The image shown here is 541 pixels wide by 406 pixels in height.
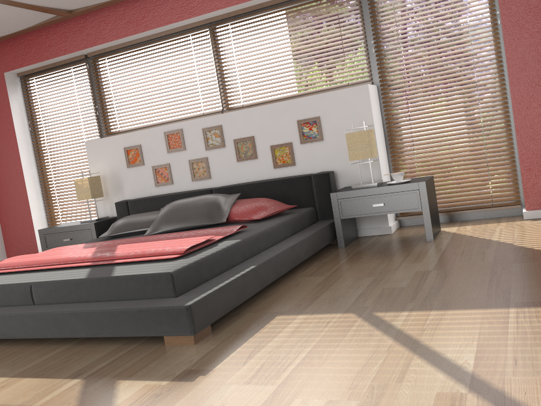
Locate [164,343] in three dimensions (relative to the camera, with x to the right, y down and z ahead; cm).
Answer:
(-50, 65, 268)

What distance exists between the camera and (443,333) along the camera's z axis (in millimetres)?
2238

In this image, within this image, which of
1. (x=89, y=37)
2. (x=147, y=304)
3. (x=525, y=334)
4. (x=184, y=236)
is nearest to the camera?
(x=525, y=334)

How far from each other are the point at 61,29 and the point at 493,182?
14.3 feet

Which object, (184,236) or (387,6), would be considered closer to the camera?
(184,236)

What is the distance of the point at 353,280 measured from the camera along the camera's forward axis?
3294mm

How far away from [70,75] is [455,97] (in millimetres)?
3886

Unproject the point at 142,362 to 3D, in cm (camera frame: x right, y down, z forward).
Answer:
(-54, 68, 246)

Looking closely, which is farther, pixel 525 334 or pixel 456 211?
pixel 456 211

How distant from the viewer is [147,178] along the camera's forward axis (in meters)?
5.48

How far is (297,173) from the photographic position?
4871 mm

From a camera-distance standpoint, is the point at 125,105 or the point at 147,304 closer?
the point at 147,304

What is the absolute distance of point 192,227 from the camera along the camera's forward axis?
171 inches

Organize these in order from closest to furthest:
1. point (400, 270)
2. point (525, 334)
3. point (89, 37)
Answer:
point (525, 334), point (400, 270), point (89, 37)

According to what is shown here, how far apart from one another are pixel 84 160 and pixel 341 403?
505 cm

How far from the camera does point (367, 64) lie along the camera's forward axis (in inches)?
190

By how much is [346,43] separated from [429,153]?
3.82 ft

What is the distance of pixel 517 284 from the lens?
273cm

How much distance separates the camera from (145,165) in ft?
18.0

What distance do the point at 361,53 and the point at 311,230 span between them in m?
1.67

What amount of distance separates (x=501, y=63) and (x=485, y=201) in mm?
1065

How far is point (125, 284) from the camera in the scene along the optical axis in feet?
9.37

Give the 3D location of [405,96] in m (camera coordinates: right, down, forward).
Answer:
(1.11, -0.88, 4.76)
